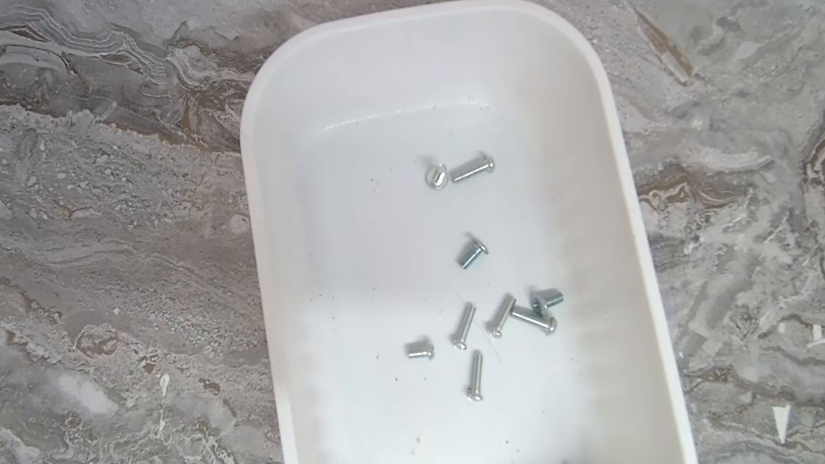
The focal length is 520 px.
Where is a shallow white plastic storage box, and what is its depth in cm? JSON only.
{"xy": [274, 260], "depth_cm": 21.2}
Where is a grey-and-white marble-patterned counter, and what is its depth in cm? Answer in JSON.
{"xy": [11, 253], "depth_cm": 27.1}
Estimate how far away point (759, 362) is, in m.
0.28
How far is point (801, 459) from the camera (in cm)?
26.9
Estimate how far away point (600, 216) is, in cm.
23.8
